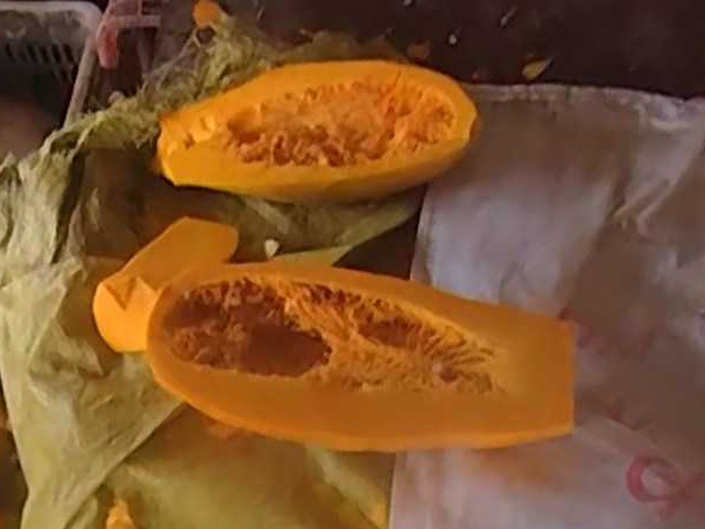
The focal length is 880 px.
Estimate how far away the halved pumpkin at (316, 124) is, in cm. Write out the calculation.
Endpoints: (157, 138), (476, 126)
True size ≈ 29.7 cm
Size in pixels = √((476 − 157)² + (138 − 126)²) = 319 px
Distance from the camera = focal length × true size / size in pixels = 880 × 29.7 / 319 = 81.9 cm
